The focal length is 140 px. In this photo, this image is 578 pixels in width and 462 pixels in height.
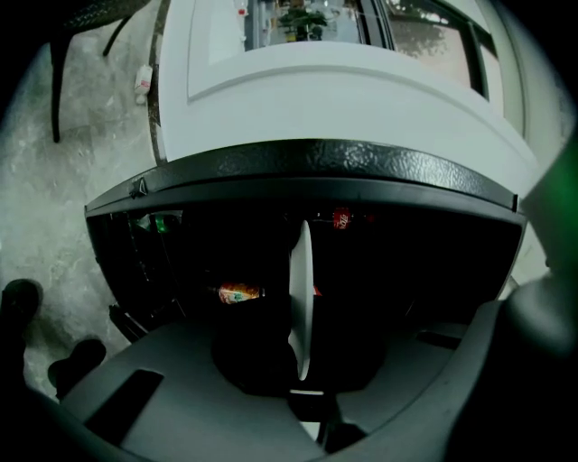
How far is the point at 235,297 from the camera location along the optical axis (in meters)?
0.312

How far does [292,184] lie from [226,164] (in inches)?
1.64

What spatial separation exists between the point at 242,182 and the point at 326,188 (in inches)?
1.87

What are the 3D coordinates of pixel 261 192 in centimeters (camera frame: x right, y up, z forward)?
(-1.7, 2.0, 7.5)

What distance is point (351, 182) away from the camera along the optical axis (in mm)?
67

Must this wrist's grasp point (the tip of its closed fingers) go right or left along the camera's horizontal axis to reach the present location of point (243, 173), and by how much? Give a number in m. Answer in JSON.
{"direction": "left", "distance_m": 0.035}

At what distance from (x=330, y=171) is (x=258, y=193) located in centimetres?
4.1

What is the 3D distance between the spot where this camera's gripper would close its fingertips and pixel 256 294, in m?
0.251

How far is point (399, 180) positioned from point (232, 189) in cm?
9.7

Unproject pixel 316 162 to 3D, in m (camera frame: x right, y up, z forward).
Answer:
(0.013, 0.035, 0.067)

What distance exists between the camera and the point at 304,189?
73mm

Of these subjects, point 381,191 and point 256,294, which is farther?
point 256,294

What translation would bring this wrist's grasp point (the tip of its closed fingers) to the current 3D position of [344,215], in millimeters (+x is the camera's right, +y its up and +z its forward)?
(97, 80, 148)

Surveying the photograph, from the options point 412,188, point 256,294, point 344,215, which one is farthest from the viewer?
point 256,294

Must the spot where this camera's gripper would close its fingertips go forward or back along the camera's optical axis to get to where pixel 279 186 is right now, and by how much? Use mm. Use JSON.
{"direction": "back", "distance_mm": 37}

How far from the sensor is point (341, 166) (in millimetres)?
65

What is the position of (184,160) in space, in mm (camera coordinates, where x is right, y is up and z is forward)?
(-74, 47, 74)

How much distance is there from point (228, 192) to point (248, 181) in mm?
15

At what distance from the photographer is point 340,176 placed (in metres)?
0.067

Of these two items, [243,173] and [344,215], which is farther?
[344,215]

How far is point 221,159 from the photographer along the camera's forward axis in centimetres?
7.2

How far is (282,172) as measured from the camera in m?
0.070

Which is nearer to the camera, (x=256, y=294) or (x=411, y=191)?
(x=411, y=191)

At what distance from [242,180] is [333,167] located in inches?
2.01

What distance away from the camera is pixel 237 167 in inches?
2.83

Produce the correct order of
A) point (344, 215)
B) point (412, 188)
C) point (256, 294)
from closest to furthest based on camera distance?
point (412, 188)
point (344, 215)
point (256, 294)

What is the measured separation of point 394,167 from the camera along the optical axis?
61 mm
